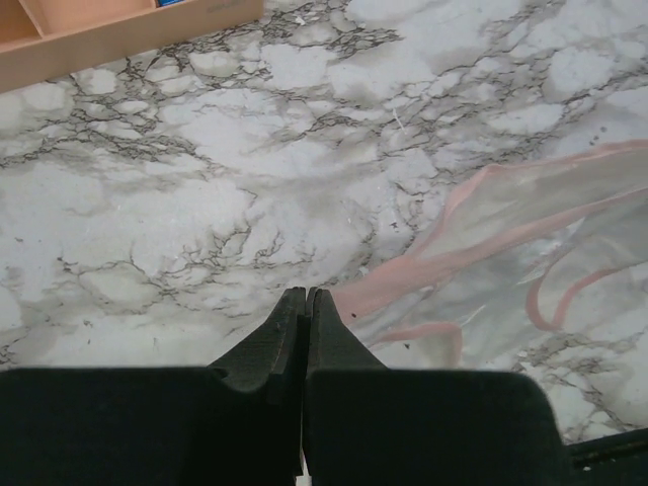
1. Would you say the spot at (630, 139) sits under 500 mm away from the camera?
Yep
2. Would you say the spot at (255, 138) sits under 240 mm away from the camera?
Nope
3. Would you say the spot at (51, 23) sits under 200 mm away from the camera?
Nope
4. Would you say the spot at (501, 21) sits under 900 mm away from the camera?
Yep
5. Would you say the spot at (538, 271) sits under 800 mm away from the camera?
Yep
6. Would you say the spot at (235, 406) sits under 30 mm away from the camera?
Nope
